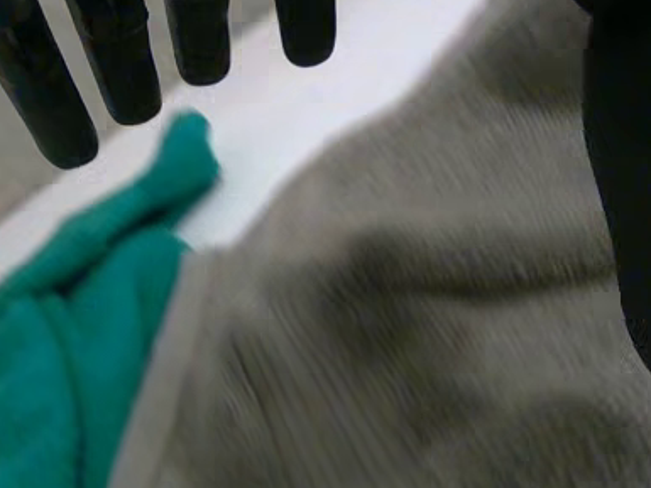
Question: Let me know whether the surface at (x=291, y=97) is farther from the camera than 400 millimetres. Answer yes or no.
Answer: Yes

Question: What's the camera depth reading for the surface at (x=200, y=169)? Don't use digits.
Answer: Three hundred ninety-seven millimetres

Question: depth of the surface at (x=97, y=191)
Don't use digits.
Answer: Five hundred forty-eight millimetres

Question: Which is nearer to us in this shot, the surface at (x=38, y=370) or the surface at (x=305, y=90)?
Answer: The surface at (x=38, y=370)

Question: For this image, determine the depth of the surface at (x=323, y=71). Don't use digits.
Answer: Four hundred seventy-nine millimetres

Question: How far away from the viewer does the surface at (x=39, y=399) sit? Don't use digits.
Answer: Two hundred sixty-one millimetres

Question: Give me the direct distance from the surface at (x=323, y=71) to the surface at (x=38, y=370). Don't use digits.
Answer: Two hundred ninety-four millimetres

